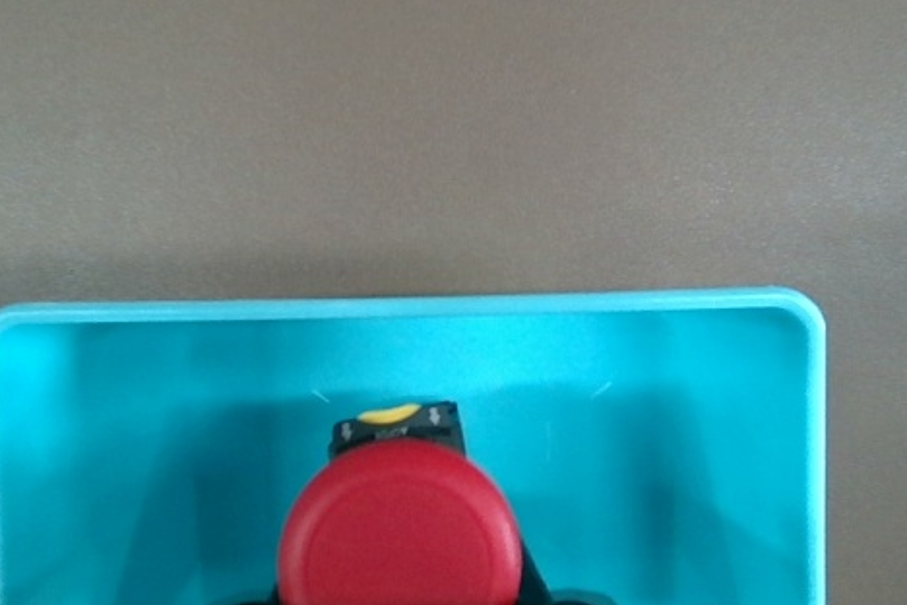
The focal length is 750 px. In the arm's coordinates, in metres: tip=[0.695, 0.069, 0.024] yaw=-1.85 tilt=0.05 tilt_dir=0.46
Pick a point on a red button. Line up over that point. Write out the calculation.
Red button: at (398, 576)
Going straight down, the gripper lands at: (416, 560)
Gap right in the picture: about 0.002 m
Gap up in the picture: about 0.017 m, after correcting for the viewing angle (in raw pixels, the point is below the landing spot)
Picture right, in the arm's axes = (cos(yaw), sin(yaw)) = (cos(-1.85), sin(-1.85)) = (-0.276, -0.961)
Picture up, in the arm's axes = (-sin(yaw), cos(yaw)) = (0.961, -0.276)
Move = gap right * picture right + gap up * picture up = 0.002 * (-0.276, -0.961) + 0.017 * (0.961, -0.276) = (0.016, -0.007) m
Goal = tip + move = (0.695, 0.069) + (0.016, -0.007) = (0.711, 0.062) m
Length of the move = sqrt(0.016^2 + (-0.007)^2) = 0.017 m
Lined up already (within 0.02 m)? 0.017 < 0.02, so yes
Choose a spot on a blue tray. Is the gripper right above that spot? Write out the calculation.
Blue tray: at (690, 384)
Going straight down, the gripper lands at: (416, 560)
Gap right in the picture: about 0.065 m
Gap up in the picture: about 0.033 m
Picture right, in the arm's axes = (cos(yaw), sin(yaw)) = (cos(-1.85), sin(-1.85)) = (-0.276, -0.961)
Picture up, in the arm's axes = (-sin(yaw), cos(yaw)) = (0.961, -0.276)
Move = gap right * picture right + gap up * picture up = 0.065 * (-0.276, -0.961) + 0.033 * (0.961, -0.276) = (0.014, -0.072) m
Goal = tip + move = (0.695, 0.069) + (0.014, -0.072) = (0.709, -0.003) m
Length of the move = sqrt(0.014^2 + (-0.072)^2) = 0.073 m
Lined up (within 0.02 m)? 0.073 >= 0.02, so no
